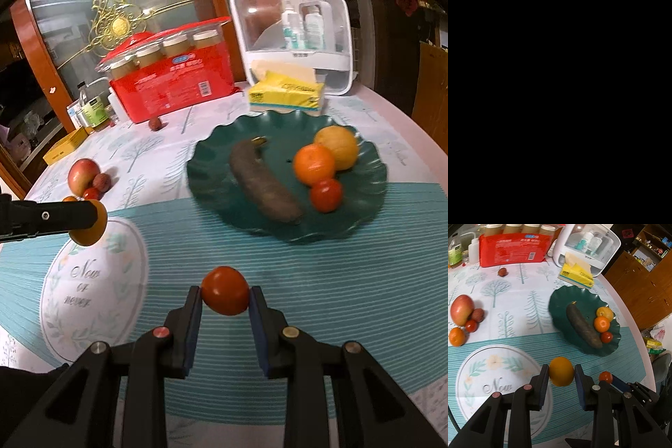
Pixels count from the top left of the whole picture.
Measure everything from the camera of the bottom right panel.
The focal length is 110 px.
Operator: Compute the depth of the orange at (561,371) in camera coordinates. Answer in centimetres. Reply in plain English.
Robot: From the lens, the orange at (561,371) is about 10.7 centimetres away.
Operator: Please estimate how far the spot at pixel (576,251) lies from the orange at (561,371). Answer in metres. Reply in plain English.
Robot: A string stretched from the spot at pixel (576,251) to the orange at (561,371) would measure 0.452 metres.
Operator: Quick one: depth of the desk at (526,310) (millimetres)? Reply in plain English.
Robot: The desk at (526,310) appears at a camera distance of 251 millimetres.
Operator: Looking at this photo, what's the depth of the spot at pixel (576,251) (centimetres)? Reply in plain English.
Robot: From where the picture was taken, the spot at pixel (576,251) is about 33.0 centimetres away.
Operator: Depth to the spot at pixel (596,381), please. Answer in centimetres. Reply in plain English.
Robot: From where the picture was taken, the spot at pixel (596,381) is about 22.8 centimetres away.
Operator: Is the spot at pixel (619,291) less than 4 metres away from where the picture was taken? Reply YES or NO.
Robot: YES
